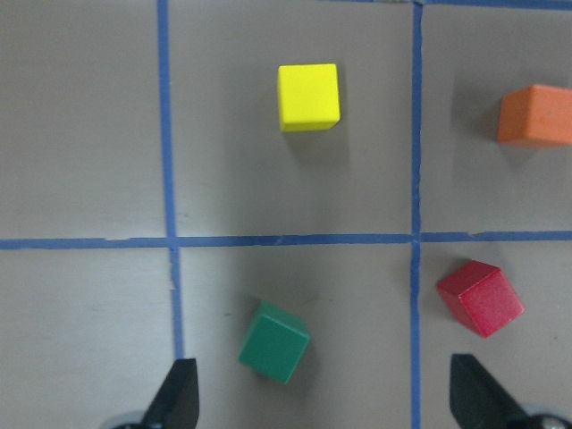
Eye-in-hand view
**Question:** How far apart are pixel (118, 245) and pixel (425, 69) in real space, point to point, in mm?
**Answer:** Roughly 347 mm.

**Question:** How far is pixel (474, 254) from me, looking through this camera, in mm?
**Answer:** It's roughly 427 mm from the lens.

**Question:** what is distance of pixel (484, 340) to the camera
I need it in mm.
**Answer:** Close to 434 mm.

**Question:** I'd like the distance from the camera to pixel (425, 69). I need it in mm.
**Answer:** It's about 410 mm away.

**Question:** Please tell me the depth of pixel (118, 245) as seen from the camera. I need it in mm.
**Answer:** The camera is 401 mm from pixel (118, 245).

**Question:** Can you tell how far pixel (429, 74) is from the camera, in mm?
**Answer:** Roughly 411 mm from the viewpoint.

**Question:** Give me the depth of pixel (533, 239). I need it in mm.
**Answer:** Looks like 430 mm.

